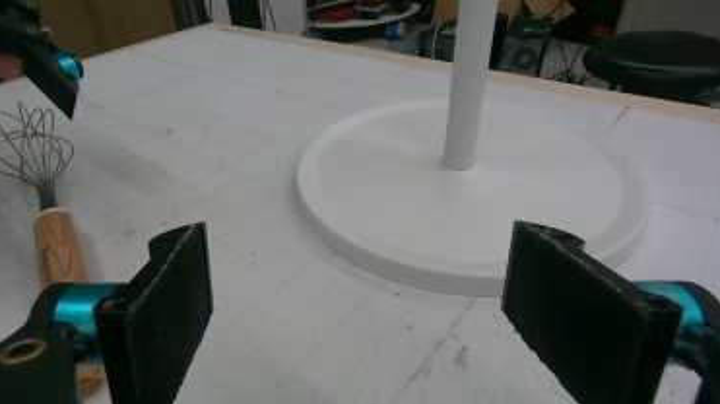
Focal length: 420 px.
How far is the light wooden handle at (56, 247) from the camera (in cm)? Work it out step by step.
Real size ≈ 2.2 cm
Edge pixels: (35, 251), (79, 243)
Size in the image = sqrt((79 - 35)^2 + (251 - 243)^2) = 45 px
Distance from the camera = focal length * real size / size in the image = 420 * 2.2 / 45 = 20.5 cm
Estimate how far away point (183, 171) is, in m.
0.312
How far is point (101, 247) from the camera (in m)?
0.248
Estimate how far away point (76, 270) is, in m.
0.204
